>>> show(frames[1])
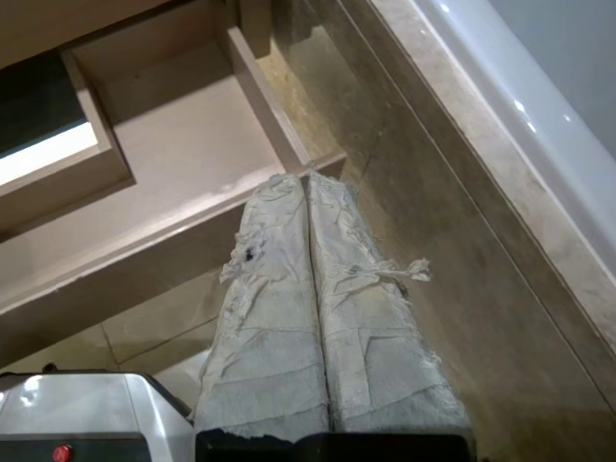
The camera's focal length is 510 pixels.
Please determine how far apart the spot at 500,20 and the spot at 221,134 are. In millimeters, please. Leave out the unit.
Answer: 486
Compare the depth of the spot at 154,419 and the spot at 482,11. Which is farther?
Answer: spot at 154,419
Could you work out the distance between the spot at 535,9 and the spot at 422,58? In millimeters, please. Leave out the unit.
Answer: 588
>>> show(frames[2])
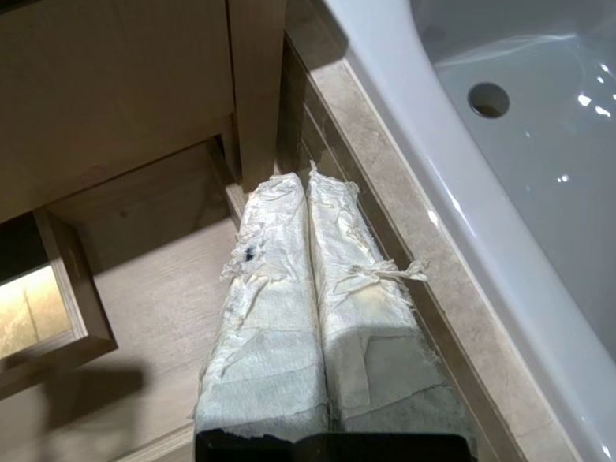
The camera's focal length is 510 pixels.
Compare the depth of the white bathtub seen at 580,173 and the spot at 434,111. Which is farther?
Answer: white bathtub seen at 580,173
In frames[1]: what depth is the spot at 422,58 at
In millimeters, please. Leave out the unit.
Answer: 563
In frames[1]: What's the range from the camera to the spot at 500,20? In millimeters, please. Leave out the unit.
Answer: 545
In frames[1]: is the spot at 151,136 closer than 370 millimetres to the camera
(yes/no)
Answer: No
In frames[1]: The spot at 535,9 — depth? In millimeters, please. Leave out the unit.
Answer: 1000
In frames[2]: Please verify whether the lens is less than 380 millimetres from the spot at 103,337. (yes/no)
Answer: No
